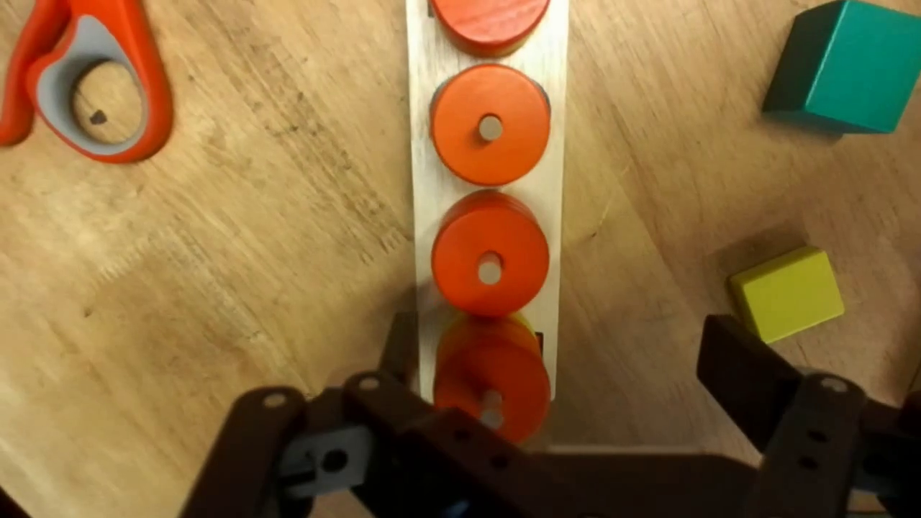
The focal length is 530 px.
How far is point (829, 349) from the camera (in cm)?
21.1
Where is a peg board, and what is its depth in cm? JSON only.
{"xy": [436, 60], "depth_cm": 17.4}
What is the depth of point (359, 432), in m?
0.110
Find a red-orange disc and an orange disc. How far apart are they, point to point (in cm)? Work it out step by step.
Red-orange disc: pixel (487, 362), depth ≈ 15.9 cm
Orange disc: pixel (491, 108), depth ≈ 15.7 cm
Gap in the image plane ≈ 7.6 cm
Depth gap = 15.9 - 15.7 = 0.2 cm
Distance = sqrt(gap in the image plane^2 + depth gap^2) = sqrt(7.6^2 + 0.2^2) = 7.6 cm
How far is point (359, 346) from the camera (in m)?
0.214
